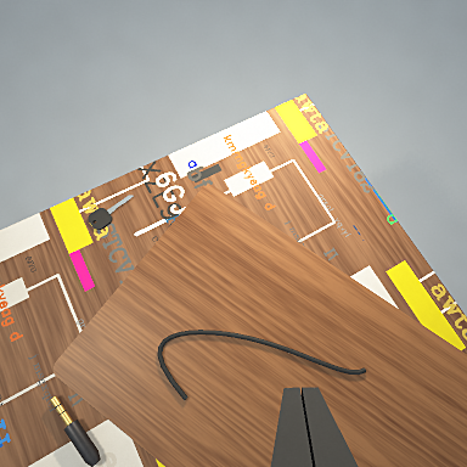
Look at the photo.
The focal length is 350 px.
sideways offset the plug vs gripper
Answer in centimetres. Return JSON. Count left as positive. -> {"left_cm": 17.3}
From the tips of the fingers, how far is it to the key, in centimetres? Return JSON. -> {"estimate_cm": 34.7}
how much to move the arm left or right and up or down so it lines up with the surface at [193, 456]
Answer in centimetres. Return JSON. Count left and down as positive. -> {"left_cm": 7.1, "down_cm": 23.6}
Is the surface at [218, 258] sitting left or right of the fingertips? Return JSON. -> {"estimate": "left"}
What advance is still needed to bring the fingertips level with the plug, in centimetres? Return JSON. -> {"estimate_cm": 14.0}
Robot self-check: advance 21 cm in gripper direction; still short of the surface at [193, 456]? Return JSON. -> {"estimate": false}
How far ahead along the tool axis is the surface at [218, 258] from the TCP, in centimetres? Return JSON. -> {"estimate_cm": 26.4}
